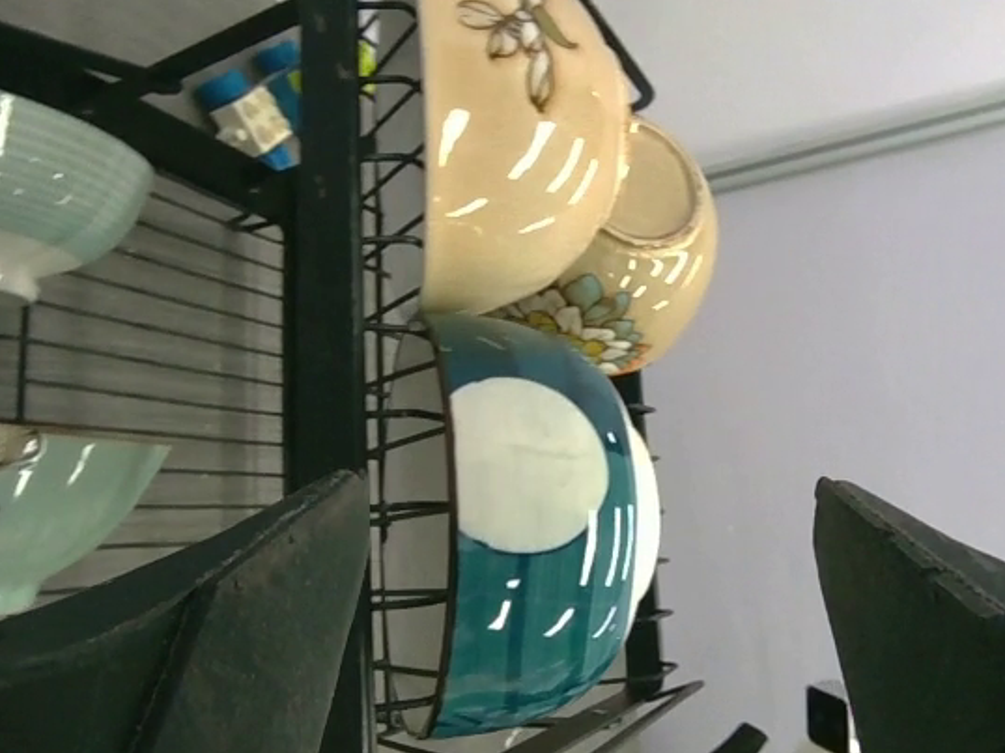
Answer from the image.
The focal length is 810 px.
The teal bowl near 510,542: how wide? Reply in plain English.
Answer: I'd estimate 5.9 cm.
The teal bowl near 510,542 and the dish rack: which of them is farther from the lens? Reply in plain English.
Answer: The dish rack is further away.
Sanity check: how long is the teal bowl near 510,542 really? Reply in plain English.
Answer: close to 9.8 cm
